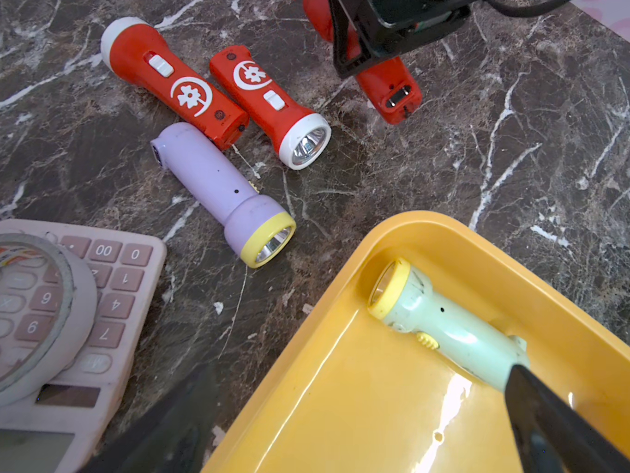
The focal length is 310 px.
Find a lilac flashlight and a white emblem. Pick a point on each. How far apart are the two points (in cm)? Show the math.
Lilac flashlight: at (260, 227), depth ≈ 21.2 cm
White emblem: at (189, 98), depth ≈ 24.6 cm
Difference in the image plane ≈ 11.5 cm
Depth difference = 24.6 − 21.2 = 3.4 cm
Distance = √(difference in the image plane² + depth difference²) = √(11.5² + 3.4²) = 12.0 cm
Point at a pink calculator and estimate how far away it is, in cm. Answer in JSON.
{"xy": [17, 323], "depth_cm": 19.7}
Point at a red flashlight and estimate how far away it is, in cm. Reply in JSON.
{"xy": [137, 56], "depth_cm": 24.3}
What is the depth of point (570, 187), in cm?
31.2
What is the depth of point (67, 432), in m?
0.177
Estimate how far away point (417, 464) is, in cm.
21.9
